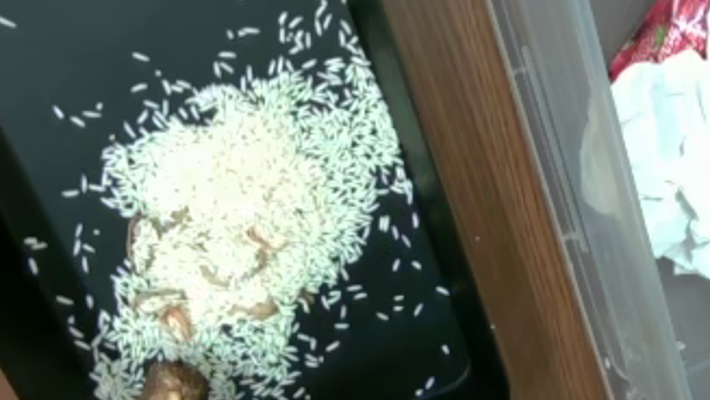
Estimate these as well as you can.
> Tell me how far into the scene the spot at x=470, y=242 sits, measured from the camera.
The spot at x=470, y=242 sits about 33.9 cm away.
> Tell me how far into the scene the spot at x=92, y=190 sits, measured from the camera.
The spot at x=92, y=190 sits about 32.6 cm away.
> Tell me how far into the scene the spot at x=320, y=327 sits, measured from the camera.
The spot at x=320, y=327 sits about 34.1 cm away.
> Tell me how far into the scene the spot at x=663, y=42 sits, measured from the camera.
The spot at x=663, y=42 sits about 29.9 cm away.
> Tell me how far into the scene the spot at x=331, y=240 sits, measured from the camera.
The spot at x=331, y=240 sits about 33.3 cm away.
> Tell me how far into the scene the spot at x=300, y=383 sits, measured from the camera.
The spot at x=300, y=383 sits about 34.6 cm away.
